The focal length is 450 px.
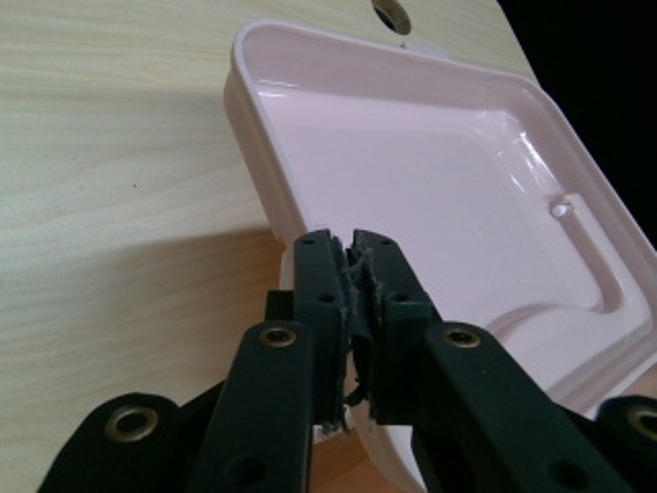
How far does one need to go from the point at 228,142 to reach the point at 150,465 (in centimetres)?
22.4

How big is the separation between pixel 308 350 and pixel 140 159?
0.605ft

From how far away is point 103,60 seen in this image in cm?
22.5

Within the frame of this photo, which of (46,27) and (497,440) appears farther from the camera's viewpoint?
(46,27)

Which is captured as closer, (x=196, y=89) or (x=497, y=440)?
(x=497, y=440)

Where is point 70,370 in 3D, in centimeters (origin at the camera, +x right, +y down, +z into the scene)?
(-10.1, 4.9, 16.9)

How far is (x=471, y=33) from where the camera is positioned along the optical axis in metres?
0.50

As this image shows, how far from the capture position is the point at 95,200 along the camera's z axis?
0.648 ft

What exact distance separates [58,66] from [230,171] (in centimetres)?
9.8

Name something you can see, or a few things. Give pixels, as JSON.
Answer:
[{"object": "lid", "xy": [442, 175]}]

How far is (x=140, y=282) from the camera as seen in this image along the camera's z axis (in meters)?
0.20

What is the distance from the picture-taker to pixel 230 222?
236mm

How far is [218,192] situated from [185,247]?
0.127ft

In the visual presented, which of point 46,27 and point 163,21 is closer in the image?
point 46,27

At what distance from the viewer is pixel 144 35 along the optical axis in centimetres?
24.6

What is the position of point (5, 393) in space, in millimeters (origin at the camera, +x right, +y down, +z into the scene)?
(-118, 53, 154)

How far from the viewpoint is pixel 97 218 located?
0.640 feet

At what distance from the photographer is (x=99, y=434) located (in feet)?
0.18
